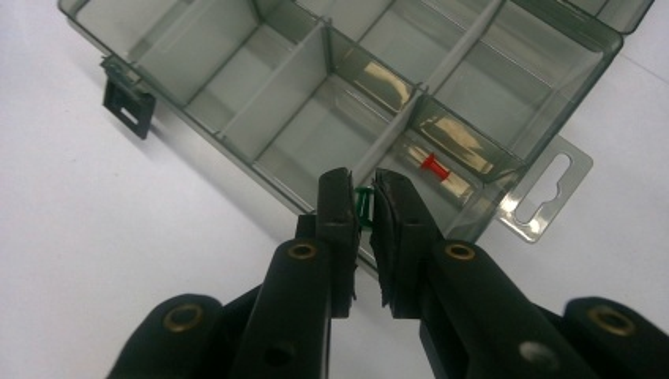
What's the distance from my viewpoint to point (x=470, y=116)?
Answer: About 16.9 cm from the camera.
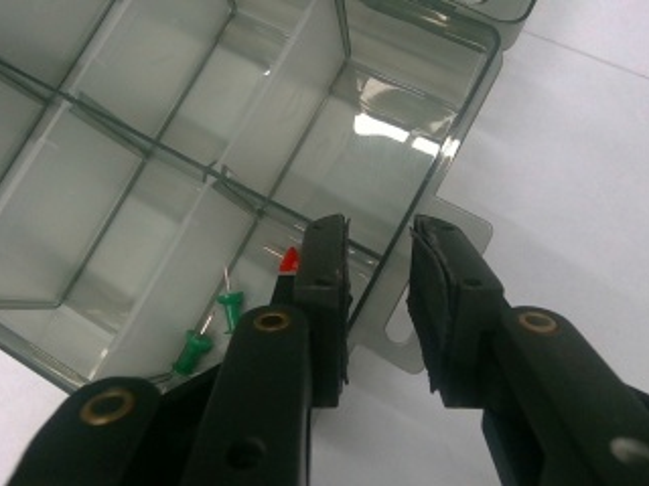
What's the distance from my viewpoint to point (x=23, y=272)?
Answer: About 13.7 cm from the camera.
